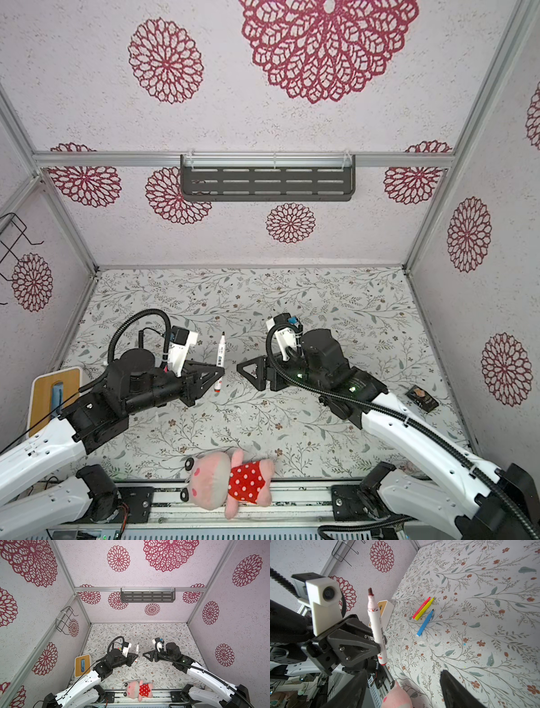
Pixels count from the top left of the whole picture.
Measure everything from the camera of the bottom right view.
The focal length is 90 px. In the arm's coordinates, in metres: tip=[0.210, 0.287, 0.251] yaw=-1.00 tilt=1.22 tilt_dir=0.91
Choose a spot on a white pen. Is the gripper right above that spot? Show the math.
White pen: at (377, 630)
Where the gripper would land: (465, 685)
Offset right in the picture ≈ -0.031 m
Offset up in the picture ≈ 0.053 m
Picture right, in the arm's axes = (cos(yaw), sin(yaw)) = (cos(-1.00), sin(-1.00)) = (0.540, -0.841)
Picture up, in the arm's axes = (-sin(yaw), cos(yaw)) = (0.841, 0.540)
Move = offset right × picture right + offset up × picture up = -0.031 × (0.540, -0.841) + 0.053 × (0.841, 0.540) = (0.028, 0.055) m
Goal = tip + move = (0.210, 0.287) + (0.028, 0.055) = (0.238, 0.342) m
Distance to move = √(0.028² + 0.055²) = 0.062 m
Lined up (within 0.02 m)? 0.062 ≥ 0.02, so no
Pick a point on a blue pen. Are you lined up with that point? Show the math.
Blue pen: at (424, 623)
Where the gripper would land: (465, 685)
Offset right in the picture ≈ -0.074 m
Offset up in the picture ≈ 0.200 m
Picture right, in the arm's axes = (cos(yaw), sin(yaw)) = (cos(-1.00), sin(-1.00)) = (0.540, -0.841)
Picture up, in the arm's axes = (-sin(yaw), cos(yaw)) = (0.841, 0.540)
Move = offset right × picture right + offset up × picture up = -0.074 × (0.540, -0.841) + 0.200 × (0.841, 0.540) = (0.128, 0.170) m
Goal = tip + move = (0.210, 0.287) + (0.128, 0.170) = (0.338, 0.457) m
Distance to move = √(0.128² + 0.170²) = 0.213 m
Lined up (within 0.02 m)? 0.213 ≥ 0.02, so no
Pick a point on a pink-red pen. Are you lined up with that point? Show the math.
Pink-red pen: at (421, 607)
Where the gripper would land: (465, 685)
Offset right in the picture ≈ -0.076 m
Offset up in the picture ≈ 0.281 m
Picture right, in the arm's axes = (cos(yaw), sin(yaw)) = (cos(-1.00), sin(-1.00)) = (0.540, -0.841)
Picture up, in the arm's axes = (-sin(yaw), cos(yaw)) = (0.841, 0.540)
Move = offset right × picture right + offset up × picture up = -0.076 × (0.540, -0.841) + 0.281 × (0.841, 0.540) = (0.195, 0.216) m
Goal = tip + move = (0.210, 0.287) + (0.195, 0.216) = (0.405, 0.503) m
Distance to move = √(0.195² + 0.216²) = 0.291 m
Lined up (within 0.02 m)? 0.291 ≥ 0.02, so no
